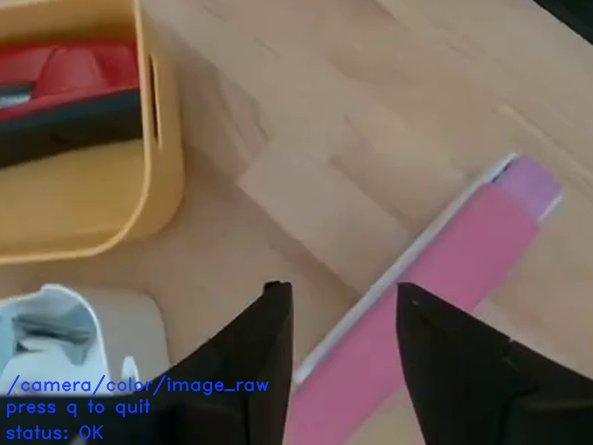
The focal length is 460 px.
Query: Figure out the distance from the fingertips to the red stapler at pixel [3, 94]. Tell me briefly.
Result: Something like 248 millimetres.
